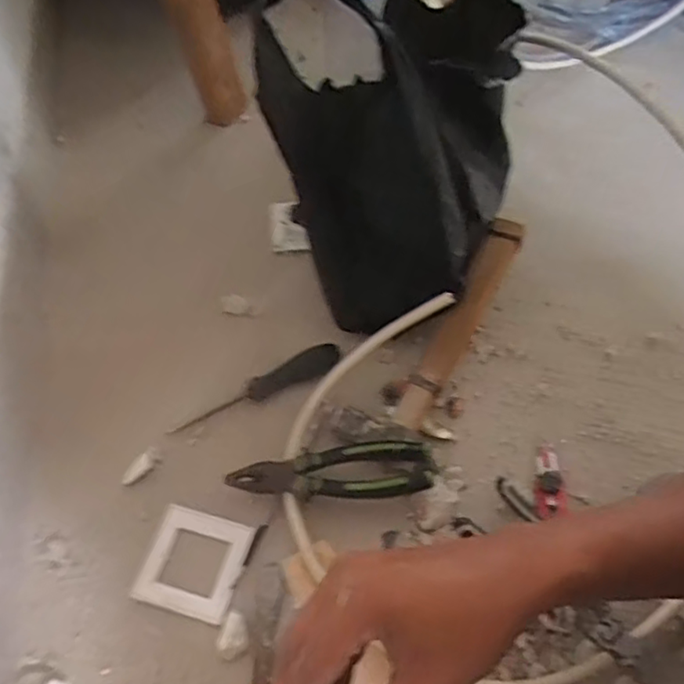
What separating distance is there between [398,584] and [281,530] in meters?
0.308

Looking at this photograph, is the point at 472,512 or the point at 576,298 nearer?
the point at 472,512

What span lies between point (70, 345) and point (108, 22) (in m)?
0.611

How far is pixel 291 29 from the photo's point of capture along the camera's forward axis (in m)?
0.987

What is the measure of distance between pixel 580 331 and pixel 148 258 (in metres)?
0.574

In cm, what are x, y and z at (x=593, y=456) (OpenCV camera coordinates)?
(25.5, 11.5, 63.6)

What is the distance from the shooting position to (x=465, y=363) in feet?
2.292

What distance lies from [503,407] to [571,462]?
85mm

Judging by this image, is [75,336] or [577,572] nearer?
[577,572]

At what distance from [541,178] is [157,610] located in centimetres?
68.0

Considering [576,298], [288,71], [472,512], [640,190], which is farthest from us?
[640,190]

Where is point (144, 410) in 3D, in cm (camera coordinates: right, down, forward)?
(-23.7, 8.2, 75.2)

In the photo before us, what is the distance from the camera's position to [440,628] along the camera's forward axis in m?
0.291

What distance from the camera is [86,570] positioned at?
22.68 inches

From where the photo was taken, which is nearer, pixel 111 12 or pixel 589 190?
pixel 589 190

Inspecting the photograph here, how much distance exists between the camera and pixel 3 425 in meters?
0.573

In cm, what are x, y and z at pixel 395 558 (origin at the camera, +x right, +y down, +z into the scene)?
(2.7, 10.8, 31.7)

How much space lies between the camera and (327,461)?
1.961 ft

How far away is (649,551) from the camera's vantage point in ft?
1.131

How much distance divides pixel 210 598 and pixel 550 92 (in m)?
0.911

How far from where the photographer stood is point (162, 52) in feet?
3.231

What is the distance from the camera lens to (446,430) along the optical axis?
0.646m

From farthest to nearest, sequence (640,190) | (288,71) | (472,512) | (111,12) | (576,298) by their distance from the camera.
(111,12) > (640,190) > (576,298) > (472,512) > (288,71)
